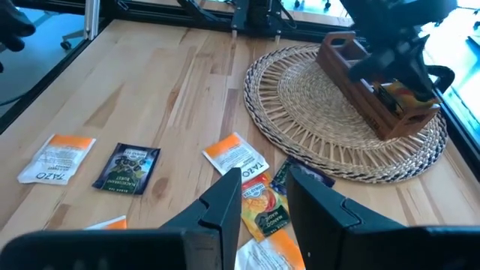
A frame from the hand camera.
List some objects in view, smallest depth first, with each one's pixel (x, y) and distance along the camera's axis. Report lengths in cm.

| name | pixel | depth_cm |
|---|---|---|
| orange yellow tea packet | [278, 251] | 27.9 |
| orange yellow tea packet | [119, 223] | 28.6 |
| orange yellow tea packet | [265, 211] | 30.8 |
| white orange tea packet | [60, 157] | 33.0 |
| dark blue tea packet | [129, 169] | 33.1 |
| white orange tea packet | [233, 151] | 36.5 |
| round woven placemat | [288, 95] | 45.7 |

